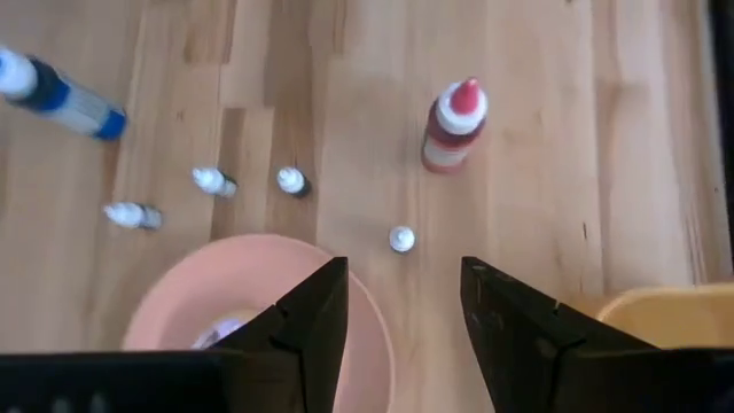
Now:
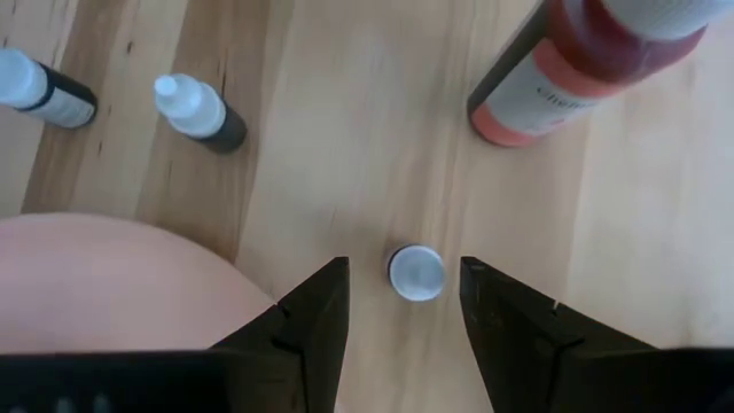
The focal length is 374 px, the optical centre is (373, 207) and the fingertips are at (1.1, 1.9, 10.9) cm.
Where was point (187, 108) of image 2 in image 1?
[290, 181]
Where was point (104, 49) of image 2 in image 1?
[236, 157]
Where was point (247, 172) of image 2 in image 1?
[314, 205]
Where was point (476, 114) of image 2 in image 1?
[423, 158]
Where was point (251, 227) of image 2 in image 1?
[320, 232]
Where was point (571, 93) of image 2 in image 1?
[454, 146]
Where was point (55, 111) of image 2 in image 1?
[225, 191]
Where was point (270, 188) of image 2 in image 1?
[327, 212]
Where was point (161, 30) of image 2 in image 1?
[261, 143]
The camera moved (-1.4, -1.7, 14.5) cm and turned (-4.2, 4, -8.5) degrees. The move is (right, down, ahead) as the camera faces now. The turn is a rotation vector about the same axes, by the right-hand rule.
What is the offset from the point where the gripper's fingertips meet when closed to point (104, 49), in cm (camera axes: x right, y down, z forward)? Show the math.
Match in image 1: (236, 157)
Lens distortion: small
Corrected for the turn = (236, 157) rotated by (4.2, -4, 8.5) degrees = (215, 104)
Parallax in x = 215 − 104 = 111 px
Pixels from centre = 215 − 373 = -158 px
Depth = (focal length × move right − pixels from centre × move ahead) / parallax = (374 × (-1.4) − (-158) × 14.5) / 111 = (-523.6 − (-2291)) / 111 = 1767.4 / 111 = 15.9 cm
Right of the camera ≈ -11.6 cm
Down from the camera ≈ -6.8 cm
Offset = (right, down, depth) − fingertips = (-11.6, -6.8, 15.9) − (1.1, 1.9, 10.9) = (-12.7, -8.7, 5.0) cm
Is that point where the fingertips would close? no
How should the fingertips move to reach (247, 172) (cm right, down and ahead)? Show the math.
Match in image 1: (314, 205)
Lens distortion: small
Corrected for the turn = (314, 205) rotated by (4.2, -4, 8.5) degrees = (290, 167)
Parallax in x = 290 − 247 = 43 px
Pixels from centre = 290 − 373 = -83 px
Depth = (focal length × move right − pixels from centre × move ahead) / parallax = (374 × (-1.4) − (-83) × 14.5) / 43 = (-523.6 − (-1203.5)) / 43 = 679.9 / 43 = 15.8 cm
Right of the camera = (x − centre x) × depth / focal length = (247 − 373) × 15.8 / 374 = -5.3 cm
Down from the camera = (y − centre y) × depth / focal length = (172 − 207) × 15.8 / 374 = -1.5 cm
Offset = (right, down, depth) − fingertips = (-5.3, -1.5, 15.8) − (1.1, 1.9, 10.9) = (-6.4, -3.4, 4.9) cm
Is that point where the fingertips would close? no
